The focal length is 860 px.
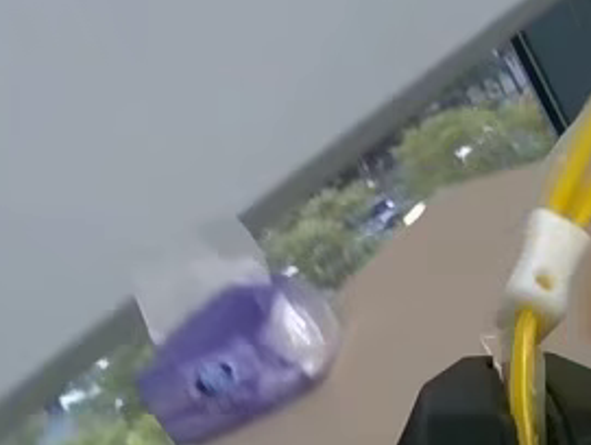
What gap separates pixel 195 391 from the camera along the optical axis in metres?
0.574

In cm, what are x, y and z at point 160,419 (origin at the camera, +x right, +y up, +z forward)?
(-9.0, -13.4, 59.0)

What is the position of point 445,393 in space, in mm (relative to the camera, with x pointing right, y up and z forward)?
(14, -16, 79)

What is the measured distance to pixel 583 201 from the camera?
0.309 feet

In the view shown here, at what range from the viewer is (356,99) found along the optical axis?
90.6 centimetres

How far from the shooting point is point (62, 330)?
73.2cm

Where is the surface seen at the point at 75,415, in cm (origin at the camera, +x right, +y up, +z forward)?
(-18.1, -16.1, 73.4)

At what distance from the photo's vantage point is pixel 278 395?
566mm

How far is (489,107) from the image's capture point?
1.133m

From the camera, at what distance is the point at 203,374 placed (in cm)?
57.4

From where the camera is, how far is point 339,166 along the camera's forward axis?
2.885 feet

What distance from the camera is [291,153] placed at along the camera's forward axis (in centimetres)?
86.0

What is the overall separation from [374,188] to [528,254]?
2.914 ft

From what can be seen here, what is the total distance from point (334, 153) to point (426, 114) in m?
0.214
